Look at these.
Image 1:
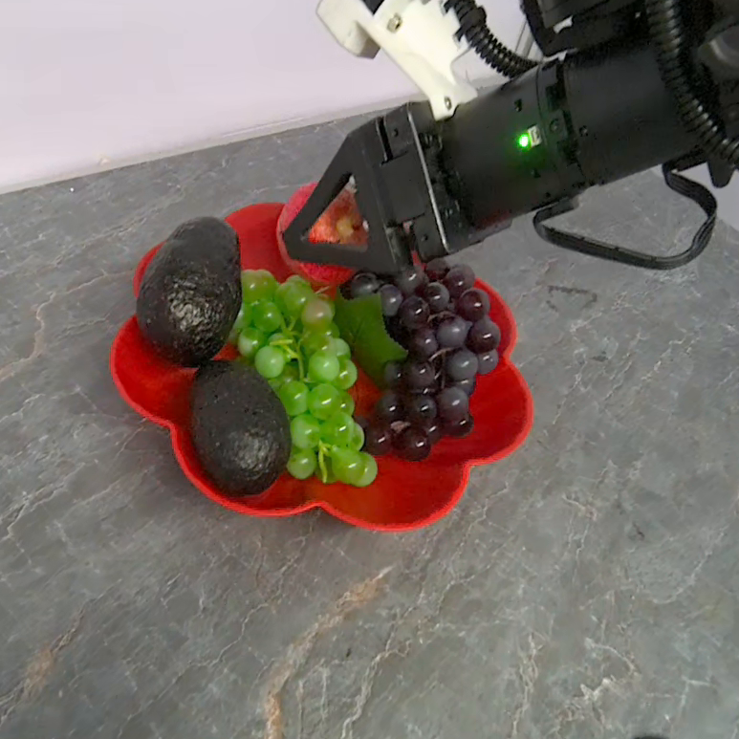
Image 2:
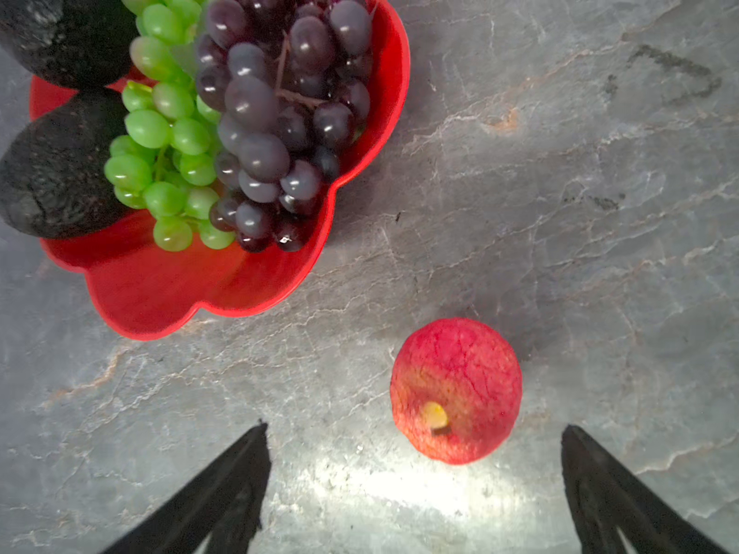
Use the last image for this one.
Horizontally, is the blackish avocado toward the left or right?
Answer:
left
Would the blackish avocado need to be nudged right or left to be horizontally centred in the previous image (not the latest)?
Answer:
right
